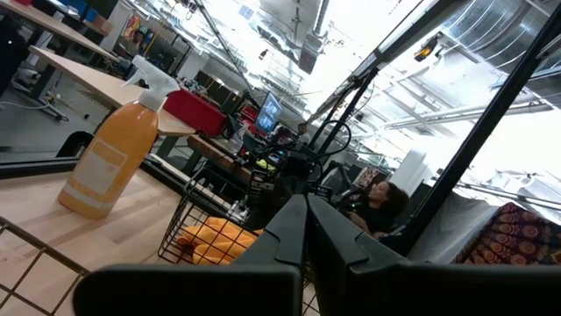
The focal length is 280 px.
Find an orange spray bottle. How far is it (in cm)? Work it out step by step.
Position in the image: (119, 147)
Edge pixels: (81, 214), (160, 70)
Span in the image = √((160 − 81)² + (214 − 70)²) = 164 px
True span ≈ 26.0 cm
Depth = focal length × true span ÷ span in the image = 280 × 26.0 ÷ 164 = 44.4 cm
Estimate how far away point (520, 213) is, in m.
2.323
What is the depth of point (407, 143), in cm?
482.1
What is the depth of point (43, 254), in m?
0.331
